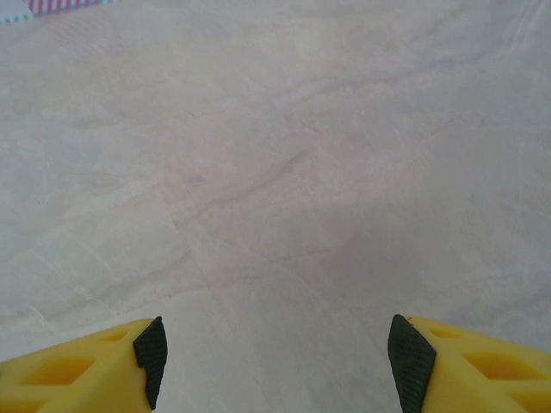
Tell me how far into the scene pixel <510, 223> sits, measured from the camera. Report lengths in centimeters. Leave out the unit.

17.7

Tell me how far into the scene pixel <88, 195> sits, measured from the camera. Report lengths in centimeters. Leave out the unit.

23.6

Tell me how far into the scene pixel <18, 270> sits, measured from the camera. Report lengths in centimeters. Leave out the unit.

21.5

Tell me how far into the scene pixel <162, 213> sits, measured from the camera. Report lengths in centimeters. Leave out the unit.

21.7

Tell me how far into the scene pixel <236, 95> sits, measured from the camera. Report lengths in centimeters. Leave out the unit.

26.1

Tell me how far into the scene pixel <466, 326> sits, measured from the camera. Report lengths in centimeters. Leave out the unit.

15.7

